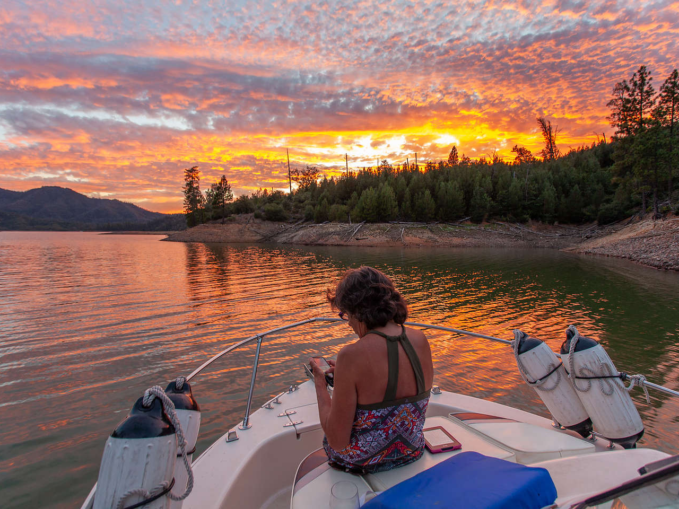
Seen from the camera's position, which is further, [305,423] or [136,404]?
[305,423]

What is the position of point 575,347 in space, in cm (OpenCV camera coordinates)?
(177, 70, 259)

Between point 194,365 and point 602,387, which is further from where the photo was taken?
point 194,365

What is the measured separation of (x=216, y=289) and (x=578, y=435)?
13458 mm

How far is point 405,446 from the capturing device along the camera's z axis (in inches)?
81.2

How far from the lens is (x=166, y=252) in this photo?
3446 centimetres

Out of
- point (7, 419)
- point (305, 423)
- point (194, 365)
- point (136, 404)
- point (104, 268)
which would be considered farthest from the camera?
point (104, 268)

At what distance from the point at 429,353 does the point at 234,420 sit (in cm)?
378

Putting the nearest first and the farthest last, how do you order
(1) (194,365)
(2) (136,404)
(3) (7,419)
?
(2) (136,404), (3) (7,419), (1) (194,365)

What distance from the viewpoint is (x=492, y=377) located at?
6.07 meters

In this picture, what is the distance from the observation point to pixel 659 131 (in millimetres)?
27718

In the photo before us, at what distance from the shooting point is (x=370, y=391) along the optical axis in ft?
6.14

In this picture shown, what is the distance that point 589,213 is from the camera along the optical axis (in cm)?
4167

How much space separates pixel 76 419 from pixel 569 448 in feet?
19.2

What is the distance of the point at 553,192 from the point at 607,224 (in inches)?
321

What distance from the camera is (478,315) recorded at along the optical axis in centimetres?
989

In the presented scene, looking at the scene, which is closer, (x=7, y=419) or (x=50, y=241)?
(x=7, y=419)

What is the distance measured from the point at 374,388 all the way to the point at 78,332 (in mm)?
9440

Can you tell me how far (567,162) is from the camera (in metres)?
54.0

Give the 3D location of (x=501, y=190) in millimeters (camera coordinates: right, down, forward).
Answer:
(23041, -9083, 49668)

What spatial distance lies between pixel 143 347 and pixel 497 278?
14.6 metres

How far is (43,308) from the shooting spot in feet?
36.5

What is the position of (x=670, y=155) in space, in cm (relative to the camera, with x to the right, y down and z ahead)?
(2604, -782, 2707)
